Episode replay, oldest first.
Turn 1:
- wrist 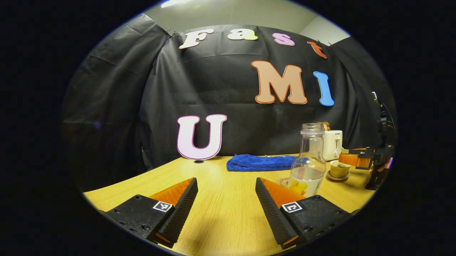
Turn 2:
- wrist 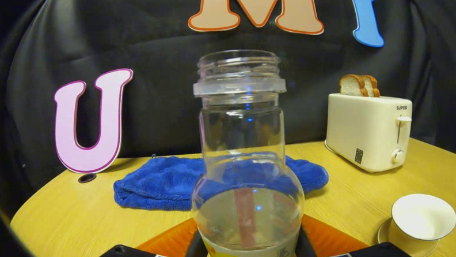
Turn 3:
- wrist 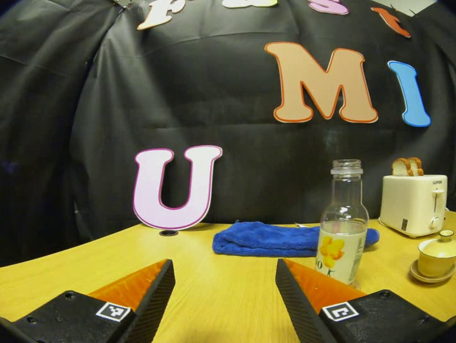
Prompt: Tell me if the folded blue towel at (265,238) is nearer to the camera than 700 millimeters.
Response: yes

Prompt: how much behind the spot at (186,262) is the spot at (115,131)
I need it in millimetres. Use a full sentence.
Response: Seen from the camera, the spot at (115,131) lies further off than the spot at (186,262) by about 293 millimeters.

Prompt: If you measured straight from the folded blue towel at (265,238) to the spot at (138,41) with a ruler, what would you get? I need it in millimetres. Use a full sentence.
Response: As the crow flies, the folded blue towel at (265,238) to the spot at (138,41) is 915 millimeters.

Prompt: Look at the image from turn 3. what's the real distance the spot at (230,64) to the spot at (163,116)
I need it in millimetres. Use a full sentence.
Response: The distance separating the spot at (230,64) and the spot at (163,116) is roughly 293 millimeters.

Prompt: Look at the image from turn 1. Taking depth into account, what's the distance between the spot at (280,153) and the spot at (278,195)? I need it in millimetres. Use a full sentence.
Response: Measured point to point, the spot at (280,153) and the spot at (278,195) are 575 millimeters apart.

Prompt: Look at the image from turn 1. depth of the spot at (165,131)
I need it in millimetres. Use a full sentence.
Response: From the lens, the spot at (165,131) is about 622 millimeters away.

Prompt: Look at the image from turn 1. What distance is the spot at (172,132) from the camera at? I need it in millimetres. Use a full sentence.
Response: The spot at (172,132) is at a depth of 625 millimeters.

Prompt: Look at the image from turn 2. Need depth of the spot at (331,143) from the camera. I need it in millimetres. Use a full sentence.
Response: The spot at (331,143) has a depth from the camera of 408 millimeters.

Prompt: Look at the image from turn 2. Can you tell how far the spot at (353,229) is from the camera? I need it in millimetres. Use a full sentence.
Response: The distance from the camera to the spot at (353,229) is 141 millimeters.

